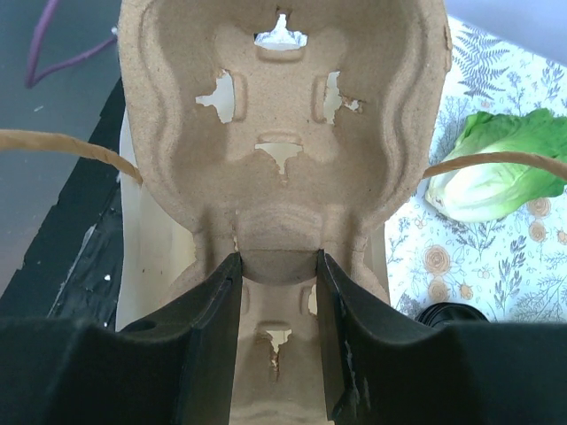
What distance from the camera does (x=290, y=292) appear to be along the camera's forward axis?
16.1 centimetres

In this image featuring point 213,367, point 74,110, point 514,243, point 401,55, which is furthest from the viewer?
point 514,243

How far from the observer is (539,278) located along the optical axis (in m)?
0.468

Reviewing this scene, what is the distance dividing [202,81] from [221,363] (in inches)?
3.88

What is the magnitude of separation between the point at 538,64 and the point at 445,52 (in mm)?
588

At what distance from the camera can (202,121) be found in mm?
133

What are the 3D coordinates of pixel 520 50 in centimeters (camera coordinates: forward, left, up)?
(54.6, -37.5, 26.4)

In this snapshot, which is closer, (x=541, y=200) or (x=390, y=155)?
(x=390, y=155)

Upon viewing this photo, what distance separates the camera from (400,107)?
0.394 feet

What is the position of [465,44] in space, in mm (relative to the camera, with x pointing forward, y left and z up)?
(534, -282, 267)

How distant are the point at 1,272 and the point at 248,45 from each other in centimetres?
41.9

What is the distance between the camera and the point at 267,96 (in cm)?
14.1

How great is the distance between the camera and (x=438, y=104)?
11.9 centimetres

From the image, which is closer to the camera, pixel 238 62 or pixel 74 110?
pixel 238 62

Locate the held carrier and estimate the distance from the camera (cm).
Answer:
(284,133), 14.6 cm

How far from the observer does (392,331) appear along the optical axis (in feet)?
0.228

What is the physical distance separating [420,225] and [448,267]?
0.066m

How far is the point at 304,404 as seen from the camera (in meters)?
0.159
